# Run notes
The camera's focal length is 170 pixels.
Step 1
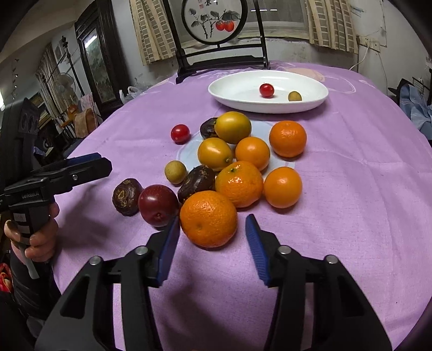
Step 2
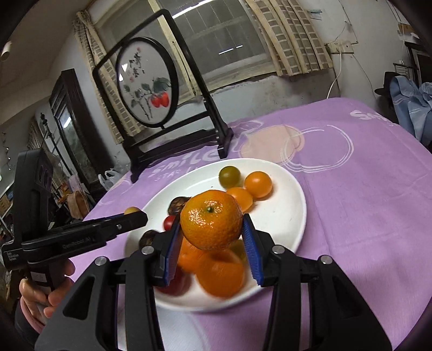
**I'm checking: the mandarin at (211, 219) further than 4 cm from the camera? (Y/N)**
Y.

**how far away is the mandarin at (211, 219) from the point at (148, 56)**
44.1 cm.

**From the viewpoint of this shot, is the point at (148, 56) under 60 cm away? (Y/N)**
Y.

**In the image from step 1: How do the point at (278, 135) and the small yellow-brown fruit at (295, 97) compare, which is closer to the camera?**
The point at (278, 135).

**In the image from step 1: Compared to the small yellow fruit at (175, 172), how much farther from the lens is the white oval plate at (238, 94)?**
16.2 cm.

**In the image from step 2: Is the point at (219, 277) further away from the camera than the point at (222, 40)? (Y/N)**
N.

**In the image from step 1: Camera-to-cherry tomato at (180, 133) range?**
23.8 cm.

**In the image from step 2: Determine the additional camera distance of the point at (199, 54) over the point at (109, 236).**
75.8 cm.

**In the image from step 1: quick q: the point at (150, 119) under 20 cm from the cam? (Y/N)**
N.

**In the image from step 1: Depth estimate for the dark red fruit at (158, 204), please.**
13.3 cm.

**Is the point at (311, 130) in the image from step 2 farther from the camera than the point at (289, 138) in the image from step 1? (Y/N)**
Y.

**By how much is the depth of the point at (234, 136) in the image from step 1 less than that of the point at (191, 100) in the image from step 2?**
85.2 cm.

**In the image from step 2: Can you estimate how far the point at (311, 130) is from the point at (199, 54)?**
96.9 cm.

